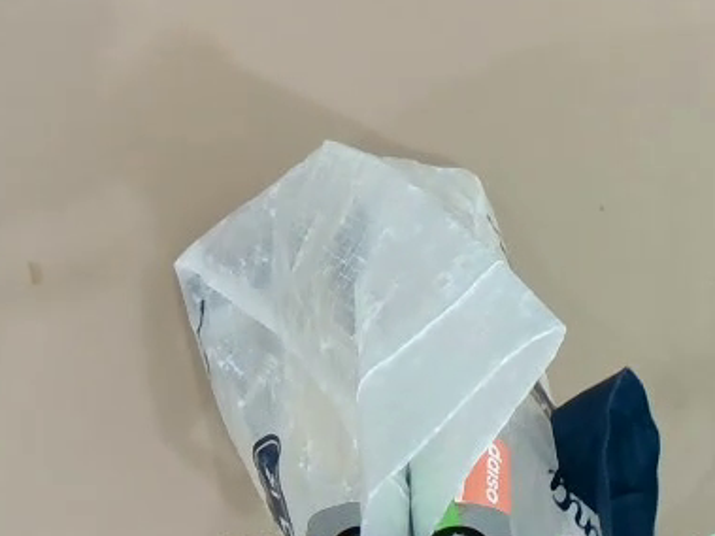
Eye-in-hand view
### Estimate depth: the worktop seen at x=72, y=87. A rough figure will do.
Around 12 in.

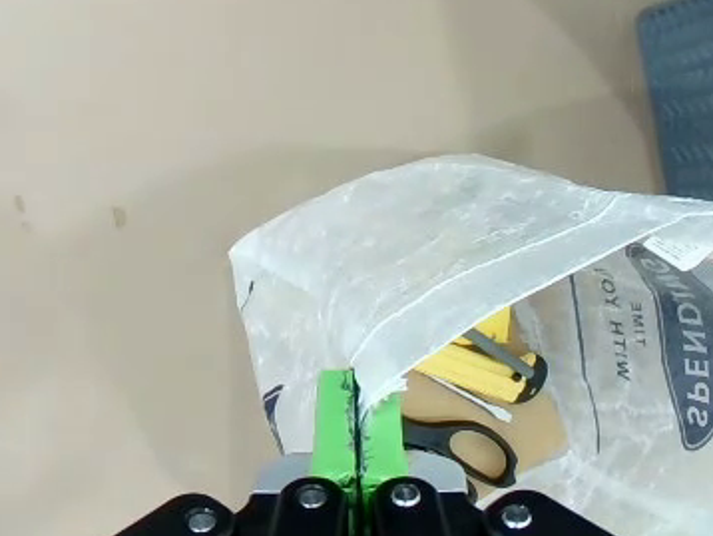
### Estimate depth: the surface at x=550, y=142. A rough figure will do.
Around 20 in.

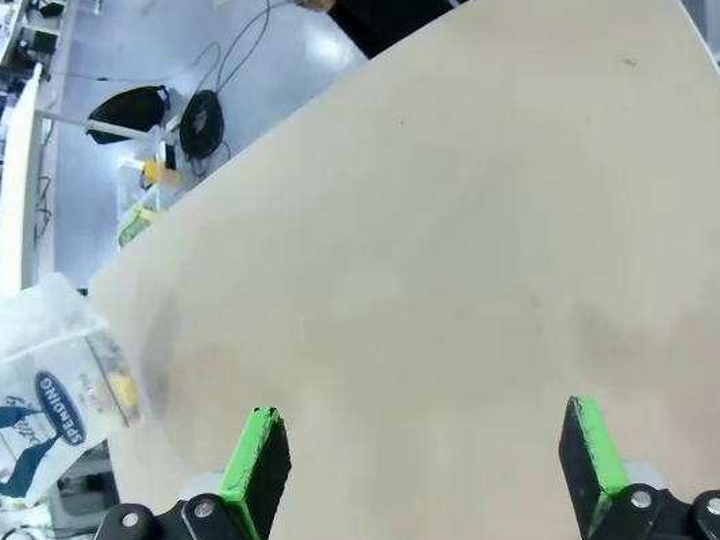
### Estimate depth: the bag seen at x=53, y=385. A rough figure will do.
Around 21 in.

